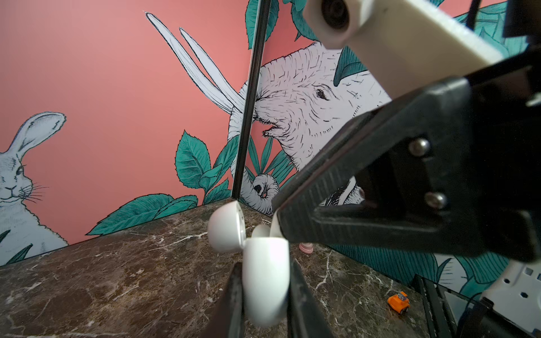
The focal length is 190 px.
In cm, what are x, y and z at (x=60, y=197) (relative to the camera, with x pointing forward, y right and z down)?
(43.7, -47.2, 7.6)

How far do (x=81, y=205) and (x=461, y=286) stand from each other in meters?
1.028

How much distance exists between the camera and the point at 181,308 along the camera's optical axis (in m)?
0.350

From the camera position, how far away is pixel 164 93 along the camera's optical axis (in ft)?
1.894

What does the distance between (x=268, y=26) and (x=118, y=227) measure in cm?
88.8

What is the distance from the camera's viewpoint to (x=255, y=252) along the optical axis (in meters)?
0.077

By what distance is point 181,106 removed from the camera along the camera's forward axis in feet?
2.066

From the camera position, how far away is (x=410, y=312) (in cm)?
43.9

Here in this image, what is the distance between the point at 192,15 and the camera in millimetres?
594

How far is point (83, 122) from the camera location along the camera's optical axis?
0.443m

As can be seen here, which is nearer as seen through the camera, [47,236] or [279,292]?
[279,292]

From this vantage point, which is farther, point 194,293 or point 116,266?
point 116,266

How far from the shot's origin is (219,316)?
6.4cm

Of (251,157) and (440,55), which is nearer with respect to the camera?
(440,55)

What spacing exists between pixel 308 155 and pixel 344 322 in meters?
0.490

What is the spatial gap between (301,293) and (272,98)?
0.811 meters

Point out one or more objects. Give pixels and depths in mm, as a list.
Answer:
- glossy white clamshell charging case (265, 281): 73 mm

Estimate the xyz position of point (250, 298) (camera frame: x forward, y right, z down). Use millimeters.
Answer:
(73, -6, 49)
